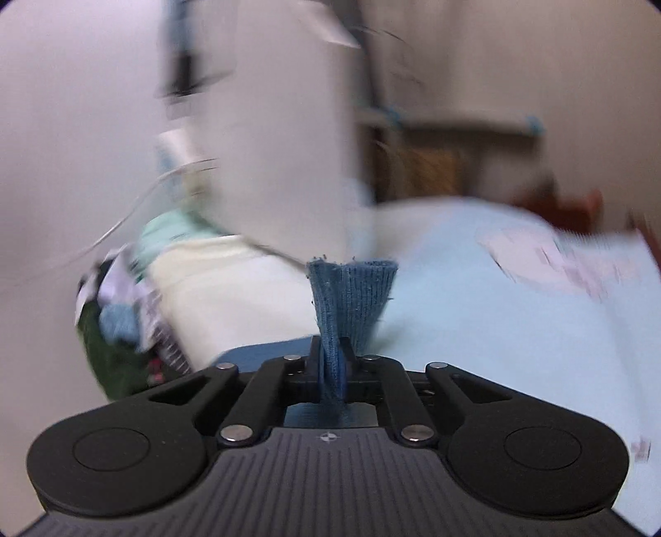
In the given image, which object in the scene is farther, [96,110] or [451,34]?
[451,34]

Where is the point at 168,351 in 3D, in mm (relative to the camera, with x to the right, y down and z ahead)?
(-212, 111, 354)

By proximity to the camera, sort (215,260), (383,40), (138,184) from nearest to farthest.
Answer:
(215,260), (138,184), (383,40)

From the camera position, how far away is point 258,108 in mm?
247

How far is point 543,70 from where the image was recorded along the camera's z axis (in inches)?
21.36

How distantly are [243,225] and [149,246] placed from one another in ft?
0.811

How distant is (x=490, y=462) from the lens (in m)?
0.044

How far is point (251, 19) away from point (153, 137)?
40.4 centimetres

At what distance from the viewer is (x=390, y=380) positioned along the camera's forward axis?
0.080m

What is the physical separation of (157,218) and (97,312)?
231 mm

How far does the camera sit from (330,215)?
232 mm

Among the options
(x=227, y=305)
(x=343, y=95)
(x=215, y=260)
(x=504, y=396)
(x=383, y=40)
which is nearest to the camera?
(x=504, y=396)

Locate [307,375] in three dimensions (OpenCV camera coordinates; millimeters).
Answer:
(-7, 33, 88)

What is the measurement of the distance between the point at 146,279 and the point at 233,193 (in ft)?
0.667

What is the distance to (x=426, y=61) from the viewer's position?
2.660 ft

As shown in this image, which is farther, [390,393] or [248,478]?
[390,393]

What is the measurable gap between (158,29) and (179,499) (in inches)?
28.25

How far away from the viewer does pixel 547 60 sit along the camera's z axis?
0.517 metres

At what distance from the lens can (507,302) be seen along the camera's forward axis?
0.250 meters

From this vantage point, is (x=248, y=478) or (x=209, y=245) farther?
(x=209, y=245)

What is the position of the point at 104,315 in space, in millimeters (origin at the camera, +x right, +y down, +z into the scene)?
(-368, 79, 399)

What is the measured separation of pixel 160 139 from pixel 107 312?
1.102 ft

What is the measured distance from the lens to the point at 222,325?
0.865 ft
